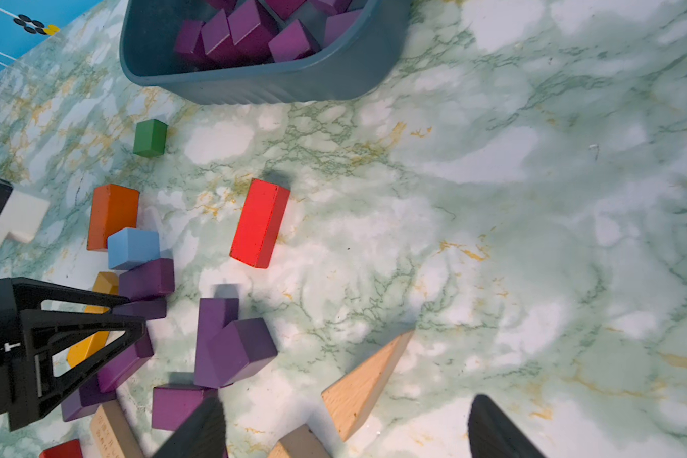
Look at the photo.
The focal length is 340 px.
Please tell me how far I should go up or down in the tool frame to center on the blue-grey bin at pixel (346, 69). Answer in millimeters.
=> 73mm up
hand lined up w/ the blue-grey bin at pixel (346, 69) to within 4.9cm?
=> no
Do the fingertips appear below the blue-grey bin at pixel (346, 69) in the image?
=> yes
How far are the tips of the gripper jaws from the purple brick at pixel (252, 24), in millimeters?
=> about 269mm
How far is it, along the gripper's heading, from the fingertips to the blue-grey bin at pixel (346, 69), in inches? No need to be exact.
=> about 6in
